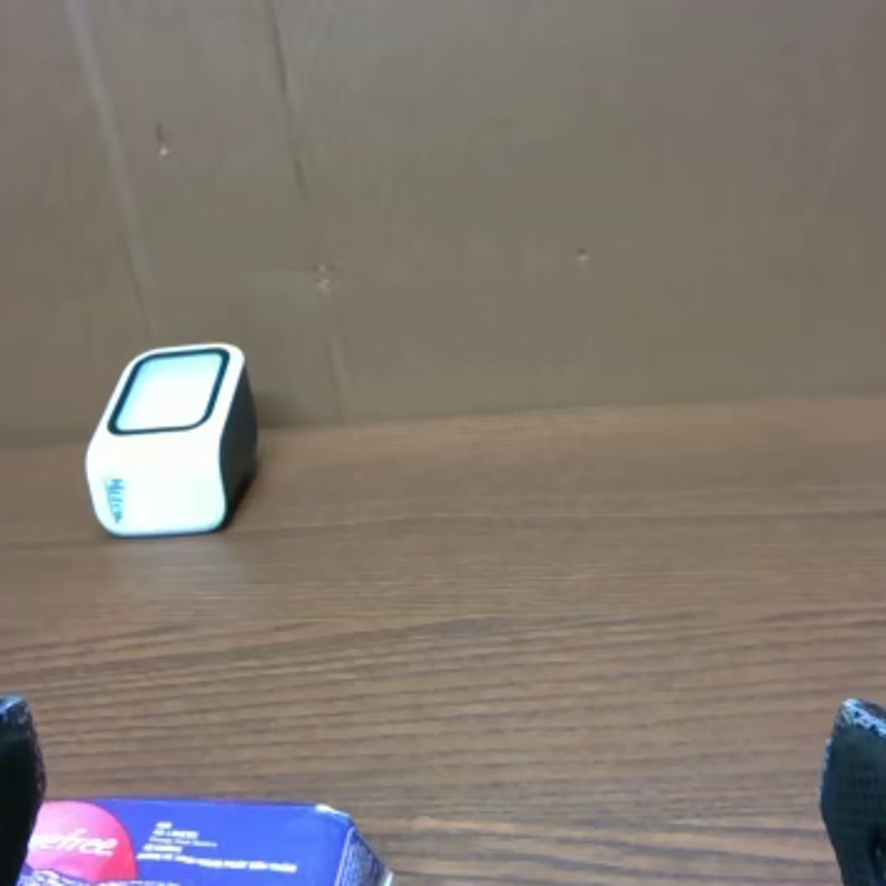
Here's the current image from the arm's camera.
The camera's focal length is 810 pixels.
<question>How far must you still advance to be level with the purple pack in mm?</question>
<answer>approximately 91 millimetres</answer>
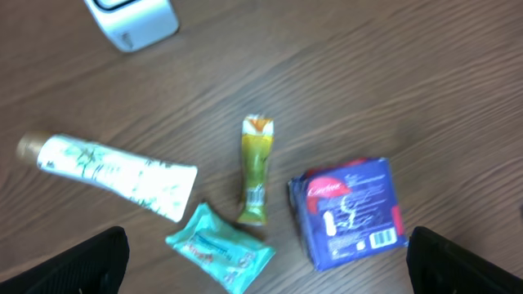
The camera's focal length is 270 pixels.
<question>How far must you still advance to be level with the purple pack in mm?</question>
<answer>approximately 194 millimetres</answer>
